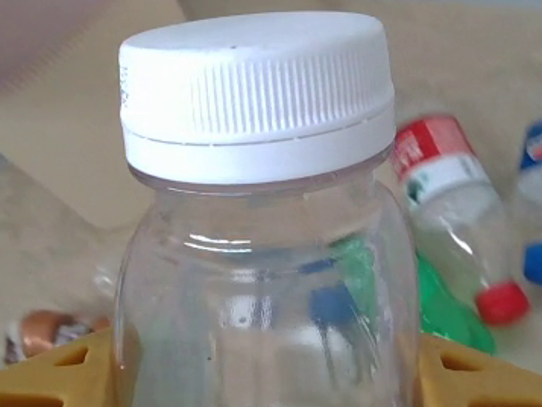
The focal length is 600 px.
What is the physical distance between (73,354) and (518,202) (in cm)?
39.1

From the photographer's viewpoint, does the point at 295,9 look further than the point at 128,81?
Yes

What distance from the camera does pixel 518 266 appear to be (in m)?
0.411

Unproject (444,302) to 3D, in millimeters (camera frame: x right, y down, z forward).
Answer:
(111, 63, 393)

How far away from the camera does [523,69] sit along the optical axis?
0.534m

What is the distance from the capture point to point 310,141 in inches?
2.83

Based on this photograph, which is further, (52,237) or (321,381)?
(52,237)

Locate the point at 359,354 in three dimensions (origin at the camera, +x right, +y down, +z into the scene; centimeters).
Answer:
(1.1, 1.8, 7.4)

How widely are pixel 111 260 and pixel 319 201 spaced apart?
1.784ft

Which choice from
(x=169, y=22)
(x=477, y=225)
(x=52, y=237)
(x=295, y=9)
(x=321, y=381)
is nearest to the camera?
(x=321, y=381)

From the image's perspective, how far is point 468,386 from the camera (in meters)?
0.077

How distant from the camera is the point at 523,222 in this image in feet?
1.353

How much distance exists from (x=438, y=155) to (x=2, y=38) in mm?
330

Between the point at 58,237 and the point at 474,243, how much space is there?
43.7cm

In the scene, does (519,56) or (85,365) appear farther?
(519,56)

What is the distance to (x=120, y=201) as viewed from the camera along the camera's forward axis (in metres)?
0.587

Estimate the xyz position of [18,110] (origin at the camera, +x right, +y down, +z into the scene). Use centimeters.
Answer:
(-20.3, -7.5, 47.4)

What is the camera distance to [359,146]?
0.075m

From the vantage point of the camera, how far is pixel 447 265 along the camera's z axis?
1.385 feet

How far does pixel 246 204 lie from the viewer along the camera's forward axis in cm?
7.6

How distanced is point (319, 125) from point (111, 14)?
0.451 meters

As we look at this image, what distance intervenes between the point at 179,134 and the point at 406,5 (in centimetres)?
63.4

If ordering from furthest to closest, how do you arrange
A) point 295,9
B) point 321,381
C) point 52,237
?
point 295,9 → point 52,237 → point 321,381
